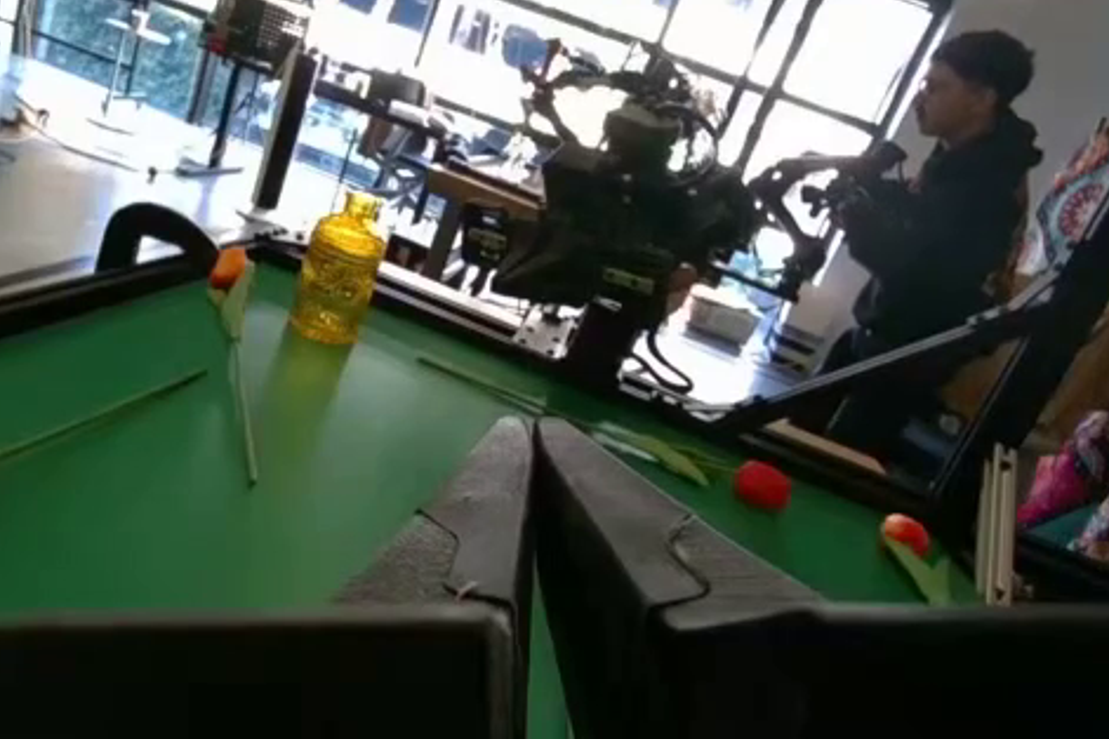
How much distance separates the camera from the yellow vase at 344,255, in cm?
Depth: 63 centimeters.
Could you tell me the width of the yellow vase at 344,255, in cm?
I'd estimate 6 centimeters.
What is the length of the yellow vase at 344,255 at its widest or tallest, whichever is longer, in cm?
Looks like 13 centimeters.
